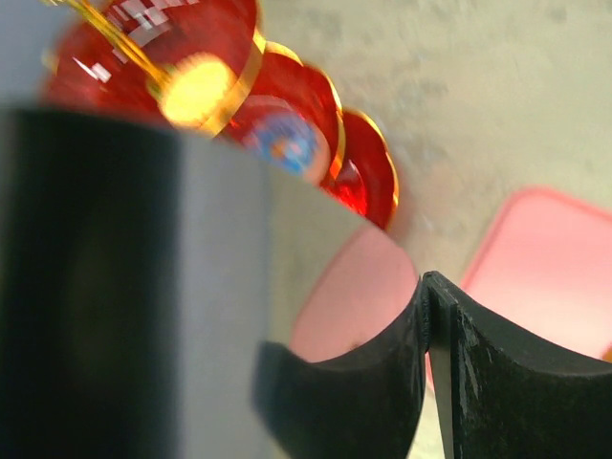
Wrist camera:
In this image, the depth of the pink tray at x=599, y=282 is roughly 37 centimeters.
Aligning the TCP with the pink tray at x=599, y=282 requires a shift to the right.
